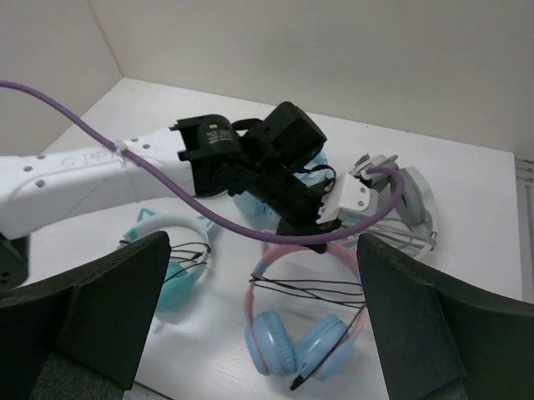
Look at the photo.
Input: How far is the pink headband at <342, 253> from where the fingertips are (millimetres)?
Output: 377mm
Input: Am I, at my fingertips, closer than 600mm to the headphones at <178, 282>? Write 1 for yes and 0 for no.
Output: 1
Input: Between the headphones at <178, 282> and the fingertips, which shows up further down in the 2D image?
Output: the headphones at <178, 282>
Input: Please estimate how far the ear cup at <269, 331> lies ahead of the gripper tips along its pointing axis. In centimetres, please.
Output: 5.6cm
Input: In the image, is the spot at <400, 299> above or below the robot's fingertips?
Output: below
